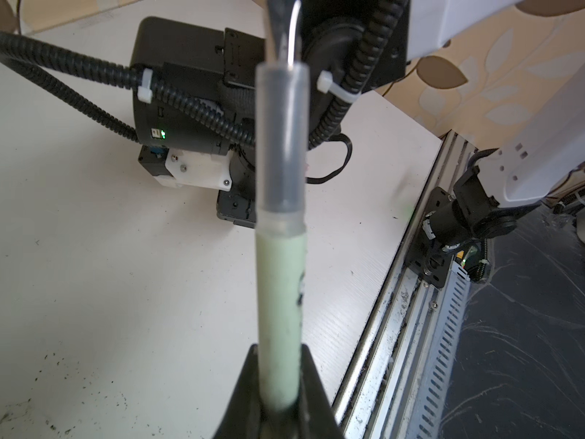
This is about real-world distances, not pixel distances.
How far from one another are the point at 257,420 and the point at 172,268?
28.7 centimetres

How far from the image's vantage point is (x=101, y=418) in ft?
0.76

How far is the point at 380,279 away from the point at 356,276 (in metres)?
0.04

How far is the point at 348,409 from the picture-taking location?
30.5 centimetres

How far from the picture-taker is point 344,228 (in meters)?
0.41

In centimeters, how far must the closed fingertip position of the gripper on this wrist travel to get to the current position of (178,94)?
13.7

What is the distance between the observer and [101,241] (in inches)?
11.64

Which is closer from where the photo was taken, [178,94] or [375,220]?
[178,94]

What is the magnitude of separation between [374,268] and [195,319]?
0.896ft

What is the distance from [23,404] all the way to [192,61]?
32.9cm

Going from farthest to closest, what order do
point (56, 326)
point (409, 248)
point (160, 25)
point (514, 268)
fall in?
point (514, 268) → point (409, 248) → point (56, 326) → point (160, 25)

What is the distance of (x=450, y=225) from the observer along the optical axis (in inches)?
15.95

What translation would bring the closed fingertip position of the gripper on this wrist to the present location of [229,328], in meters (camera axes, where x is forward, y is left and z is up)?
(0.206, 0.073, -0.076)

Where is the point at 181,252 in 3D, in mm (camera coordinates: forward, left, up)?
(320, 149, -41)

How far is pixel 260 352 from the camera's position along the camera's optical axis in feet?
0.21

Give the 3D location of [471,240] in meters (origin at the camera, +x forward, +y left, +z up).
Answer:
(0.416, -0.290, -0.032)

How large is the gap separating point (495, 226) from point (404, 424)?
271 mm

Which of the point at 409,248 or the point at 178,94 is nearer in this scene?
the point at 178,94

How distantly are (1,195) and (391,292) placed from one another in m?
0.54

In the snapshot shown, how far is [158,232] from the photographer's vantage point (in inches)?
12.62

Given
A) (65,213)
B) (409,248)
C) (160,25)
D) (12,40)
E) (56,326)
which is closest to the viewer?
(12,40)

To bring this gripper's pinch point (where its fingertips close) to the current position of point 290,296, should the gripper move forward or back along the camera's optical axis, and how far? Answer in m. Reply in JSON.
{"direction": "back", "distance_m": 0.035}

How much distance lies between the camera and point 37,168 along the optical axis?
308 millimetres

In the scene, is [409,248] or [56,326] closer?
[56,326]

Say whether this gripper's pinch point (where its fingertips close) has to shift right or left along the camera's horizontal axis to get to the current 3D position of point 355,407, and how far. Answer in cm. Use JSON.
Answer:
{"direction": "right", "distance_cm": 8.2}

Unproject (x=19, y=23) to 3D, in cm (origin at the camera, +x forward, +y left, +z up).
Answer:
(39.5, 47.1, 31.5)

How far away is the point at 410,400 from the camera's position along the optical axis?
327 millimetres
